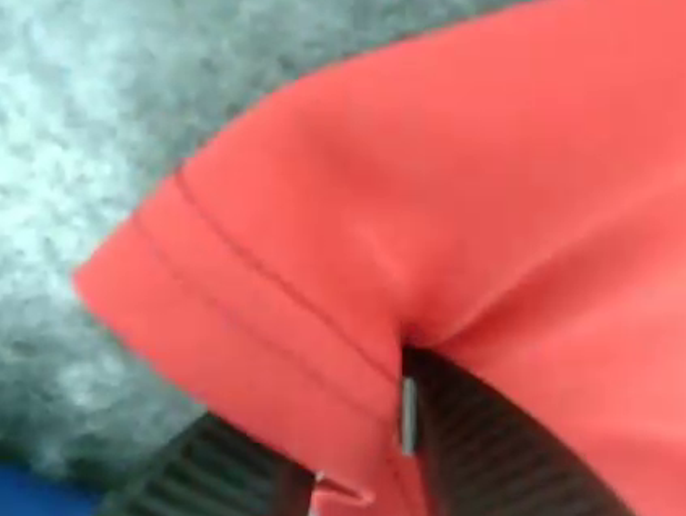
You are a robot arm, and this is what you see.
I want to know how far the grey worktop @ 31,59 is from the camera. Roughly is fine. approximately 3 inches
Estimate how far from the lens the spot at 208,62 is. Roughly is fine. approximately 3 inches
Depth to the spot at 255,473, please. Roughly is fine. approximately 4 inches
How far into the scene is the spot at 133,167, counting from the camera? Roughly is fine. approximately 3 inches
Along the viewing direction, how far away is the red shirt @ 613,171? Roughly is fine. approximately 3 inches
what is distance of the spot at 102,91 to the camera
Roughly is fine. approximately 3 inches
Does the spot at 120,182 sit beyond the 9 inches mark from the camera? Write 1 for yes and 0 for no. 0
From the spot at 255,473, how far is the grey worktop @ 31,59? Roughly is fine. approximately 2 inches
